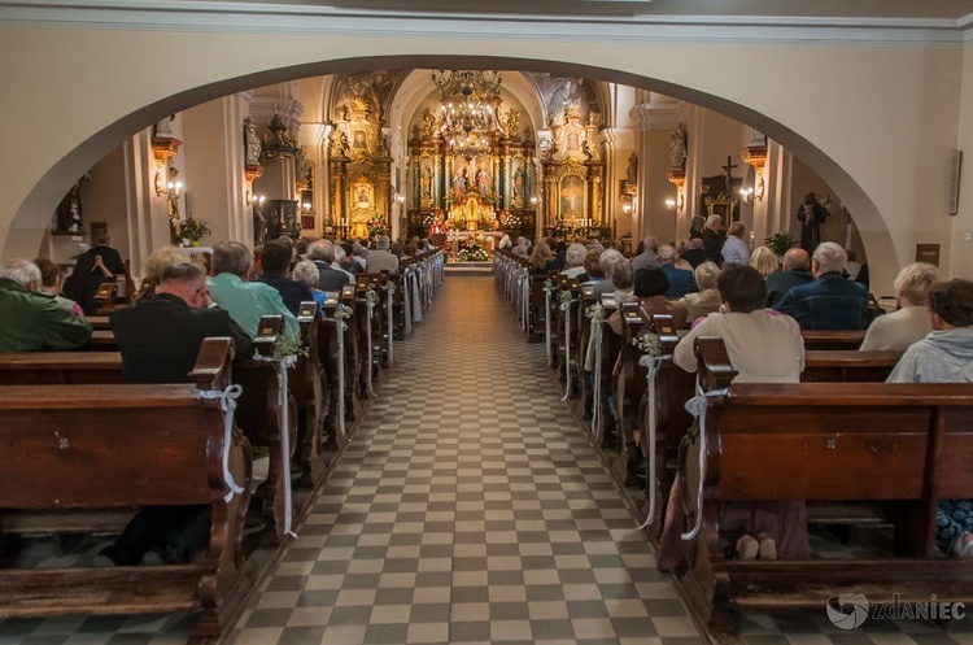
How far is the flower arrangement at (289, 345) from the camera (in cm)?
399.6
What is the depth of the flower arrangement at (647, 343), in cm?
390.8
